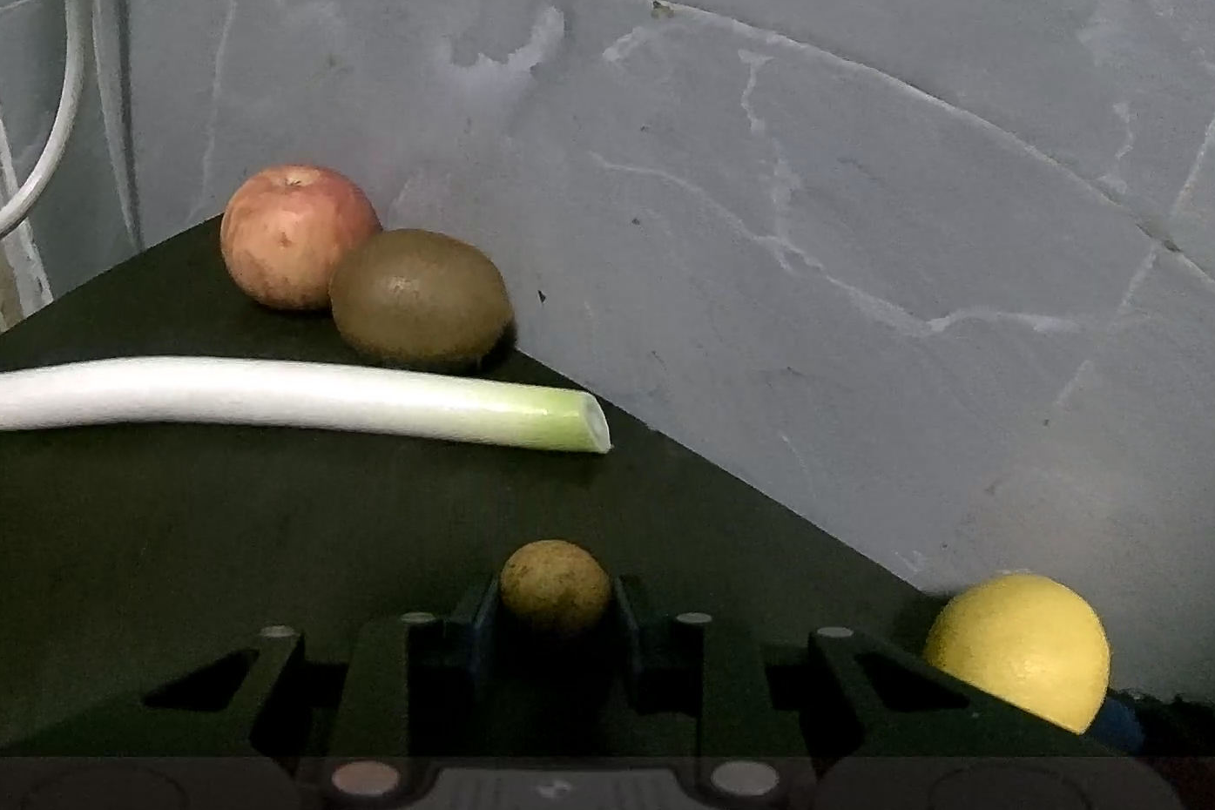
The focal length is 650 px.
Question: Moving at the same steady speed straight from the camera, which could the gripper reach last, the red apple or the small round brown-green fruit at [554, 587]?
1. the red apple 2. the small round brown-green fruit
Answer: 1.

Question: A vertical partition drawn in the image halfway between the small round brown-green fruit at [554, 587] and the red apple splits the picture in two. Which part holds the red apple: right or left?
1. right 2. left
Answer: 2.

Question: After flipping this image so top swaps with bottom, is the fuzzy brown kiwi on the left or right?
1. right 2. left
Answer: 2.

Question: If a person looks straight into the lens, is the small round brown-green fruit at [554, 587] on their right side relative to the red apple?
1. yes 2. no
Answer: 2.

Question: Scanning upward from the bottom edge of the image, which of the fuzzy brown kiwi or the small round brown-green fruit at [554, 587] do you hit first?
1. the small round brown-green fruit 2. the fuzzy brown kiwi
Answer: 1.

